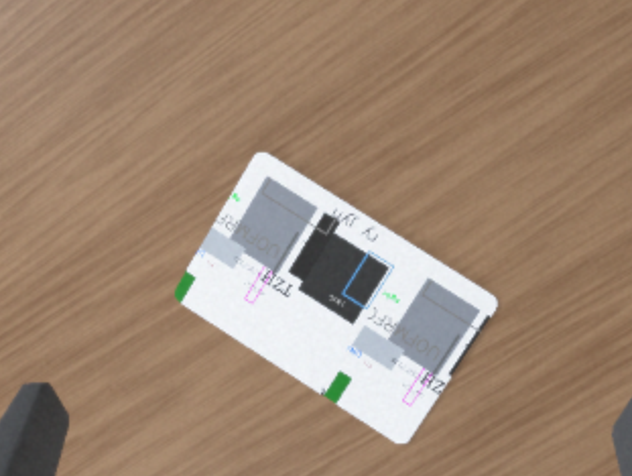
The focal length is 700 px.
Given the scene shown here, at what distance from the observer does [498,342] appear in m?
0.207

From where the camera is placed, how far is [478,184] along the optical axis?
205 millimetres

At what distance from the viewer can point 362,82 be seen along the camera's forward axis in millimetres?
209

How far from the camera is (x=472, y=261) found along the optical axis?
207 millimetres

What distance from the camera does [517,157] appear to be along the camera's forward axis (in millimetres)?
203

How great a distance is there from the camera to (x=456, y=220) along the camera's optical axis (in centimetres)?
20.7

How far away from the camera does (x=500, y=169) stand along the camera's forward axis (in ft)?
0.669

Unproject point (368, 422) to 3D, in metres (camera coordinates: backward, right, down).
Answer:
(-0.213, 0.016, 0.057)

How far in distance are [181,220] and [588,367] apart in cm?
13.1

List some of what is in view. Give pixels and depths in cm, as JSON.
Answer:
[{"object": "card", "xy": [334, 298], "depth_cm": 21.3}]

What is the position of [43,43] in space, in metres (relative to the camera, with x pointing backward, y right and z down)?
(-0.224, -0.085, -0.060)

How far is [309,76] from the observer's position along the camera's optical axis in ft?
0.693
